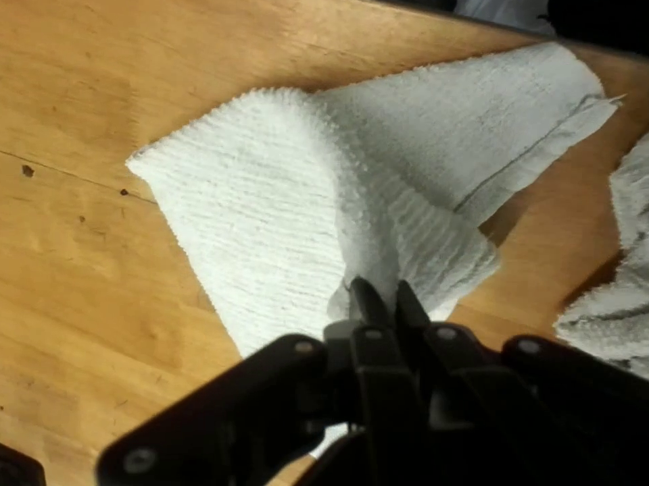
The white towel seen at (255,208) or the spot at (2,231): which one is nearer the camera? The white towel seen at (255,208).
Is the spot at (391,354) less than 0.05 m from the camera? No.
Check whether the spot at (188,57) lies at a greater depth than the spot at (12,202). No.
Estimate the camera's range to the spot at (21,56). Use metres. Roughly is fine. Around 0.29 m.
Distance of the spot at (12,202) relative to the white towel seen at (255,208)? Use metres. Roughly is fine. Around 0.20 m.
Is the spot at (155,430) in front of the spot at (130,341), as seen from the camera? Yes.
